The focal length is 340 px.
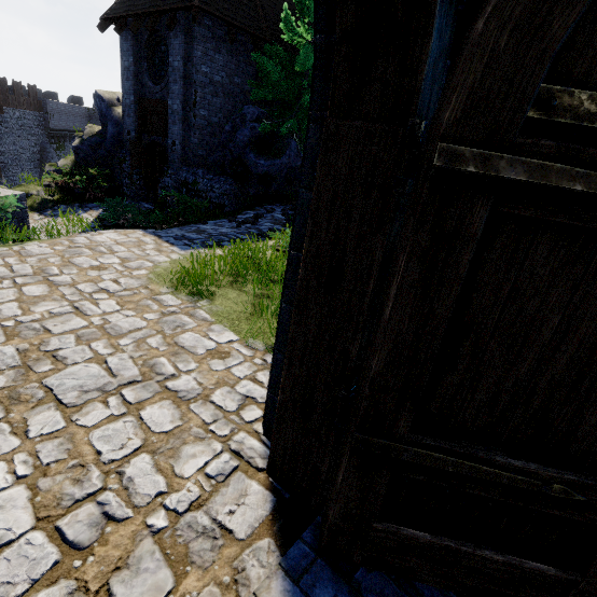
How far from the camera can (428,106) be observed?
4.31 ft

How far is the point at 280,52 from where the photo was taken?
12890mm

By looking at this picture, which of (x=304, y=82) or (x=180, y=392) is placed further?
(x=304, y=82)

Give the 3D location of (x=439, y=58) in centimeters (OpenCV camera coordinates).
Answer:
(51, -87, 124)

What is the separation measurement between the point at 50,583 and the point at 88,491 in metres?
0.47

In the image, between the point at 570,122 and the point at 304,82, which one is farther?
the point at 304,82

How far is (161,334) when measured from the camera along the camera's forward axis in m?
3.73

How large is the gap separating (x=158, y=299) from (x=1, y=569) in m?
3.17

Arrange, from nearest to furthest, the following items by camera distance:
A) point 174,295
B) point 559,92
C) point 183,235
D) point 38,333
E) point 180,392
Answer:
1. point 559,92
2. point 180,392
3. point 38,333
4. point 174,295
5. point 183,235

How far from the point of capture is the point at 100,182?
1541cm

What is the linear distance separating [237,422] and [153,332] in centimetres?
160

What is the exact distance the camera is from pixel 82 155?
16.9 meters

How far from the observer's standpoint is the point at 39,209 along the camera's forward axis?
14.3 meters

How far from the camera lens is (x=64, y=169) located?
1526 cm

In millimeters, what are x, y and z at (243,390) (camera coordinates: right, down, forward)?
(-497, 825, 3097)

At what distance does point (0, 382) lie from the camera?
2.76m

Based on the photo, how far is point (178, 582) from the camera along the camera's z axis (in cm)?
173

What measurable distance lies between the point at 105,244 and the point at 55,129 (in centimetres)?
3900

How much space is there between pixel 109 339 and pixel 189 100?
1322 cm

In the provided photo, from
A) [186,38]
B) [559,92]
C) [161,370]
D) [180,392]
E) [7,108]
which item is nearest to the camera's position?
[559,92]

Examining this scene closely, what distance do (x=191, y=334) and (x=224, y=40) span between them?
1421 centimetres

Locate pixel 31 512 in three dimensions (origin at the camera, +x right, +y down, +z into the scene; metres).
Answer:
(-1.46, 1.17, 1.92)

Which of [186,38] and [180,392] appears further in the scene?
[186,38]
